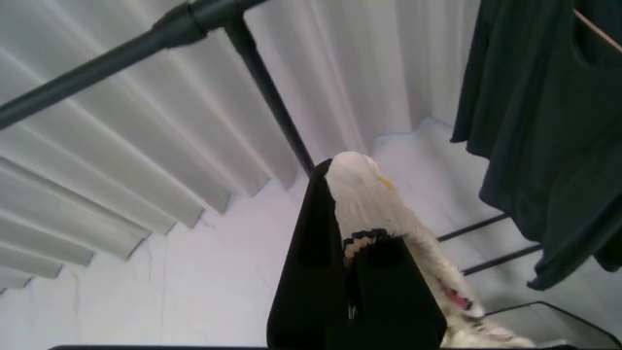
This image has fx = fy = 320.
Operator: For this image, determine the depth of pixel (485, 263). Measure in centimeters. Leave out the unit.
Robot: 110.1
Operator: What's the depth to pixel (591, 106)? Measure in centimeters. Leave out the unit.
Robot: 45.9
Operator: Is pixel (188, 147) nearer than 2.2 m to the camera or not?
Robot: yes
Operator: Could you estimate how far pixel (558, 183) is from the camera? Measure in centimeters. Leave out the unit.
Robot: 58.2
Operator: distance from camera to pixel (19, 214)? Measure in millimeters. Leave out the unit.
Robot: 1241
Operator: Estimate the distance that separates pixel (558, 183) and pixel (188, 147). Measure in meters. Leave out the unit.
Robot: 1.169
